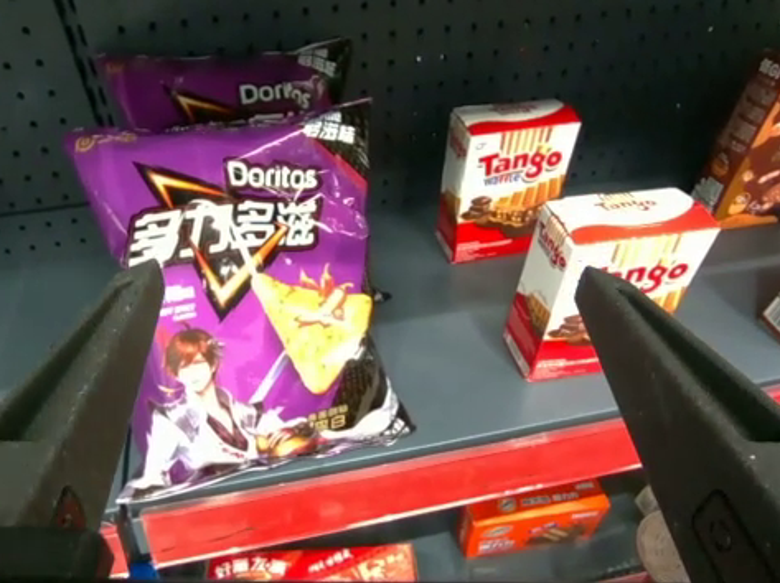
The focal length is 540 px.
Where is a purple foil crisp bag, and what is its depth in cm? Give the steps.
Position in the image: (230, 203)
Edge pixels: (218, 126), (263, 466)
Span in the image = sqrt((263 - 218)^2 + (466 - 126)^2) = 343 px
True span ≈ 21.8 cm
Distance = focal length * true span / span in the image = 540 * 21.8 / 343 = 34.3 cm
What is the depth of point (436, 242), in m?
0.552
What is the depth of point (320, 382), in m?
0.335
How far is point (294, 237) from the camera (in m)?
0.345
